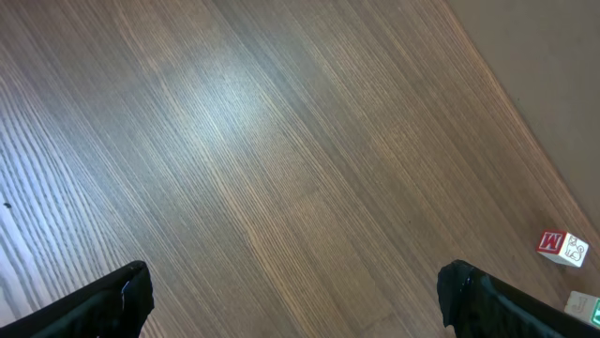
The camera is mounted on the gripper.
Straight-line range from the fingertips to the cube near (x=561, y=247): 39.7 cm.
